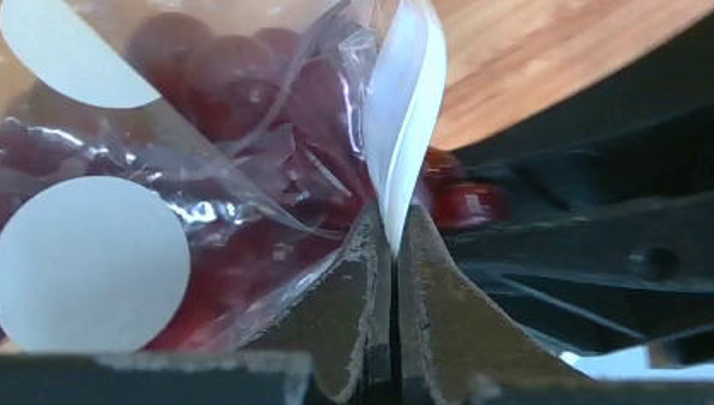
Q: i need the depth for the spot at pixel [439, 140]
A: ~0.366 m.
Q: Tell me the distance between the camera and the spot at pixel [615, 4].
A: ~0.444 m.
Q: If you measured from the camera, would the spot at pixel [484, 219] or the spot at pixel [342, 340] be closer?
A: The spot at pixel [342, 340].
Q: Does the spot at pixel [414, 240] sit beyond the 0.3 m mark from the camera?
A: Nope.
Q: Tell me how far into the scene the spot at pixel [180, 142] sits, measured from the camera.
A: ~0.212 m.
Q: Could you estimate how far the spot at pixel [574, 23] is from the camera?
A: ~0.420 m.
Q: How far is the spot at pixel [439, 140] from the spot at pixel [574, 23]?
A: ~0.126 m.
